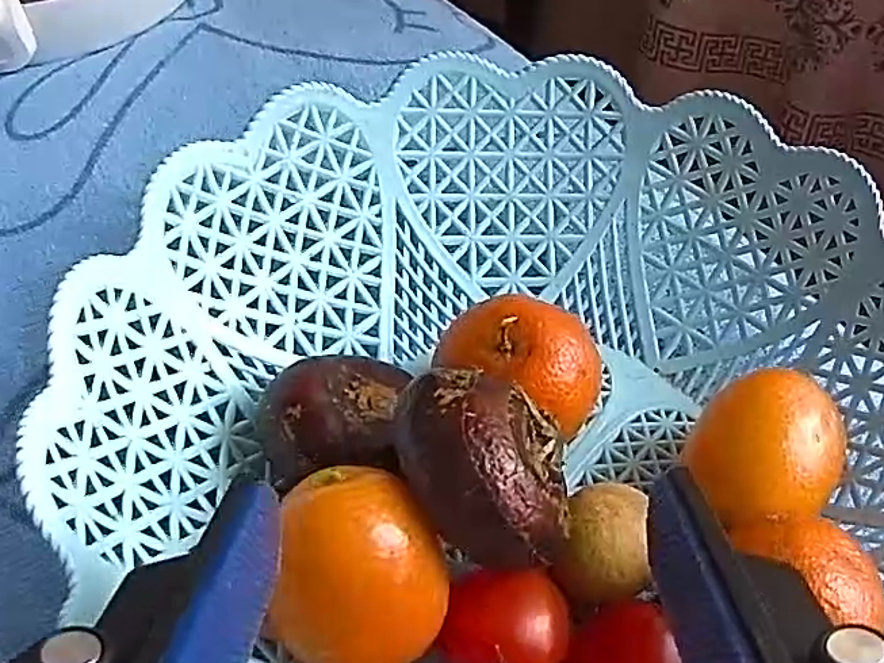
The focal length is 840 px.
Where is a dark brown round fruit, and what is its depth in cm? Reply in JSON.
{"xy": [474, 447], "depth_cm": 14.7}
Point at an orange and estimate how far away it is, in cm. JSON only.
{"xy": [362, 575], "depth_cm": 13.8}
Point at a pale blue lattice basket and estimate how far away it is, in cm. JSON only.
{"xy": [715, 252], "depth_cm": 23.1}
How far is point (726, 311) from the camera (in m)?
0.227
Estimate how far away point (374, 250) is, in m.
0.226
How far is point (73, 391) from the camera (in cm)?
15.1
